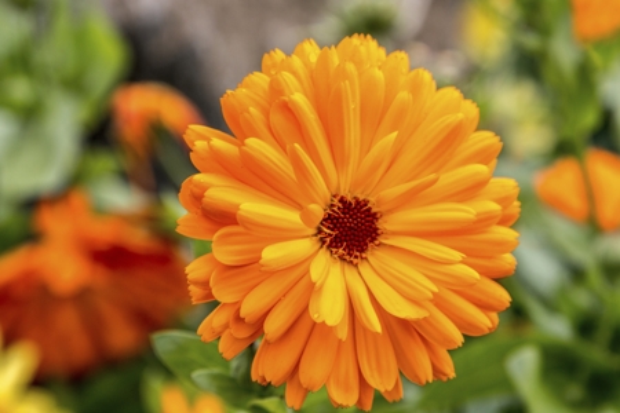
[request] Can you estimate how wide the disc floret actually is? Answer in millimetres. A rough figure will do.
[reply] 14 mm
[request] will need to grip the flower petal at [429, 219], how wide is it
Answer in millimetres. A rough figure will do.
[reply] 5 mm
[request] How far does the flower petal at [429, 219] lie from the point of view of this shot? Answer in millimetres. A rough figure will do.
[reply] 229 mm
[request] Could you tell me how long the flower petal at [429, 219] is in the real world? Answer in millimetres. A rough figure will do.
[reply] 18 mm
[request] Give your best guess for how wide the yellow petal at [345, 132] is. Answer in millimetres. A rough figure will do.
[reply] 6 mm
